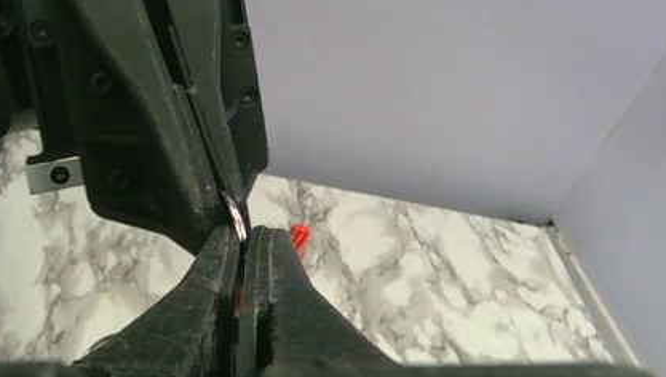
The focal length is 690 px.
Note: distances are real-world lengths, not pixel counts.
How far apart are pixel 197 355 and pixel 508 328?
29.74 inches

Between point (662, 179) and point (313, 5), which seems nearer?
point (313, 5)

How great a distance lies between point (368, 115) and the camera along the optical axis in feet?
2.868

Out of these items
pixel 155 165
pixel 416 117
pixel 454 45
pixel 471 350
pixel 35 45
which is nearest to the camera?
pixel 155 165

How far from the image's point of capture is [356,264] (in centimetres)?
78.3

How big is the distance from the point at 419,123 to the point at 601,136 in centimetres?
25.3

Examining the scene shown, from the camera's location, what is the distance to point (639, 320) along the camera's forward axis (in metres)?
0.843

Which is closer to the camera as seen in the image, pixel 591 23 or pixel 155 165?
pixel 155 165

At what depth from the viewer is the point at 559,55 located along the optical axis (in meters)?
0.856

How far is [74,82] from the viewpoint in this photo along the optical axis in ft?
0.646

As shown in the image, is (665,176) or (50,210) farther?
(665,176)

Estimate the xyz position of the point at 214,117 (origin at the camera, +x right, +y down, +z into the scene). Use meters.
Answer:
(-0.029, -0.017, 0.165)

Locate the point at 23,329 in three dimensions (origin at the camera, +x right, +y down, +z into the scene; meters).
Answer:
(-0.262, 0.119, 0.571)

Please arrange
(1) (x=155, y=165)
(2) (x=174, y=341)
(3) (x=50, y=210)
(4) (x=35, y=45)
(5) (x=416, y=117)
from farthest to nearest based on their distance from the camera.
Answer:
(5) (x=416, y=117) → (3) (x=50, y=210) → (4) (x=35, y=45) → (1) (x=155, y=165) → (2) (x=174, y=341)

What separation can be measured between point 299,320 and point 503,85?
0.823 meters

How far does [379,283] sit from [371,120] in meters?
0.218

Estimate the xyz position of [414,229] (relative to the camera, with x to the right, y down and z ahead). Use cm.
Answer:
(9.9, 5.0, 87.1)

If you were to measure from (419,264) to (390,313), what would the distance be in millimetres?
99

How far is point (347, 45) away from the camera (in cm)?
80.6

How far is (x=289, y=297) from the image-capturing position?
101mm

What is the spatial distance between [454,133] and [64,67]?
75.3cm

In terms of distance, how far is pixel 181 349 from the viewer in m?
0.082

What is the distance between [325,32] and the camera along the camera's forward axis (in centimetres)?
79.2
